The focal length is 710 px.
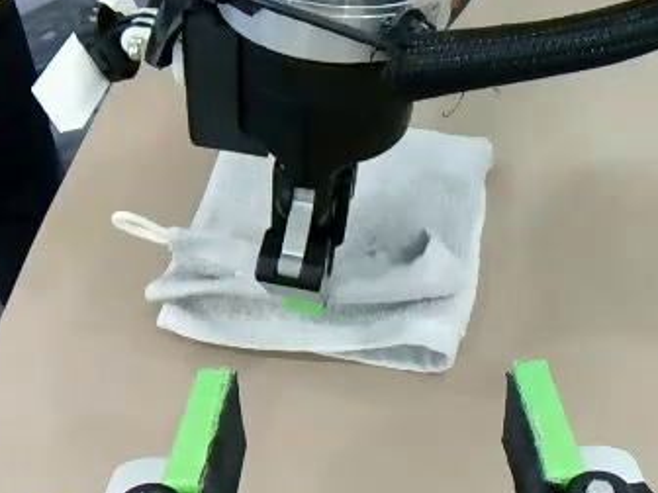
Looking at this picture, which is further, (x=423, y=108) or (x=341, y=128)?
(x=423, y=108)

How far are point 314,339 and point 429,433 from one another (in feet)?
0.278

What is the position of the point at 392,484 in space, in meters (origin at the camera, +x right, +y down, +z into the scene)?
(0.031, 0.122, 0.350)

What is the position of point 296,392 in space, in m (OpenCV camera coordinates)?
(-0.018, 0.080, 0.386)

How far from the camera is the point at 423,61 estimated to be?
212 mm

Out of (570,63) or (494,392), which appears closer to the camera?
(570,63)

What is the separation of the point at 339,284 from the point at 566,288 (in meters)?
0.137

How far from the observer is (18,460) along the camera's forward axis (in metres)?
0.370

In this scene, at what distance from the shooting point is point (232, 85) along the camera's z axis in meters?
0.264

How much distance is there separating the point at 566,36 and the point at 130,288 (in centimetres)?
31.9

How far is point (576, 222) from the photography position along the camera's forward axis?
0.439 m

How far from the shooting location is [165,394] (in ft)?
1.283

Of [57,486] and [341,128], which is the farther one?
[57,486]

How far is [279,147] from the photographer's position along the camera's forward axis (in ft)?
0.894

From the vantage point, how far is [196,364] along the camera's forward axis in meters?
0.401

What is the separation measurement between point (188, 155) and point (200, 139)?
219mm

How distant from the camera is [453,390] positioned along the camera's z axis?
378mm

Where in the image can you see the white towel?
(339,245)
